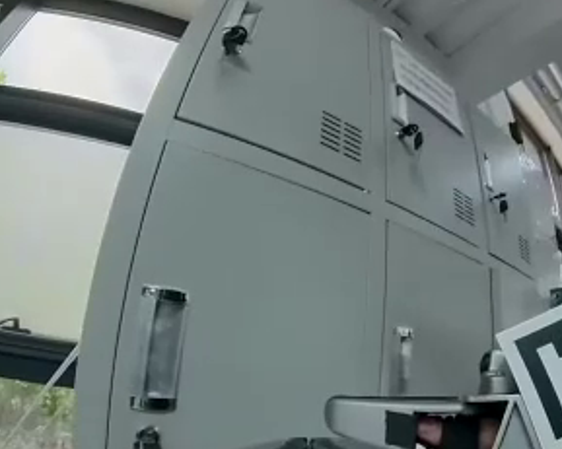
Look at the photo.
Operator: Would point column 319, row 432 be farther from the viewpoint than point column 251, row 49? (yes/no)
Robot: No.
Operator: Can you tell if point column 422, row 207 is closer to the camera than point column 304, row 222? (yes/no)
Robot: No.
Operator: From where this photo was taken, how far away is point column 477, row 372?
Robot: It's 390 mm away.
